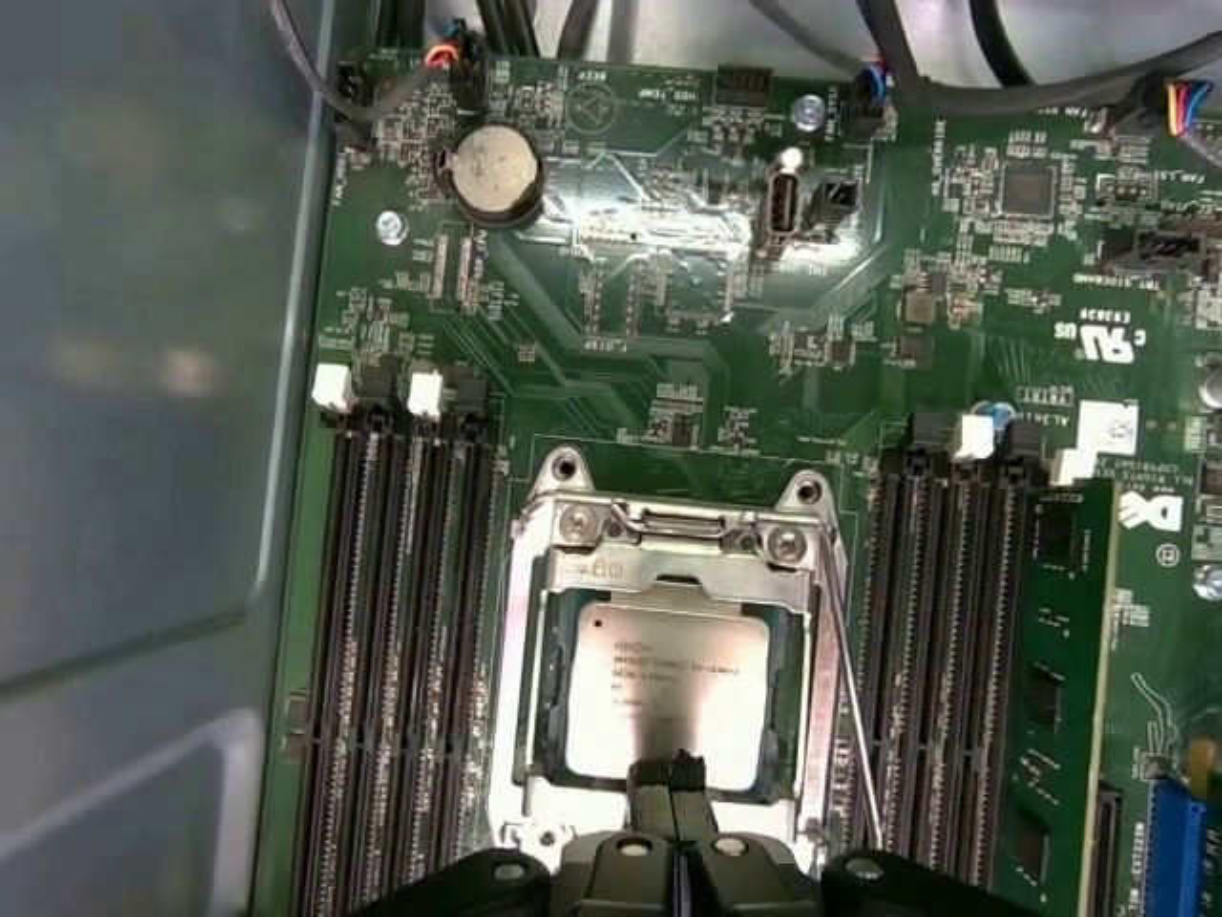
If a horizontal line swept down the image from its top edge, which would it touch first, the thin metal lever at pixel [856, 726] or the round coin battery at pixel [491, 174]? the round coin battery
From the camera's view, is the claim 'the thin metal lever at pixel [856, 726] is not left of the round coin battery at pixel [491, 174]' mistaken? no
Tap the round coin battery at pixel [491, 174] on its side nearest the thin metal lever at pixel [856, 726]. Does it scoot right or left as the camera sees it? left
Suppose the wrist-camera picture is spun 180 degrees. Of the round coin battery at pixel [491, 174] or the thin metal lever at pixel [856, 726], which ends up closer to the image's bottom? the round coin battery
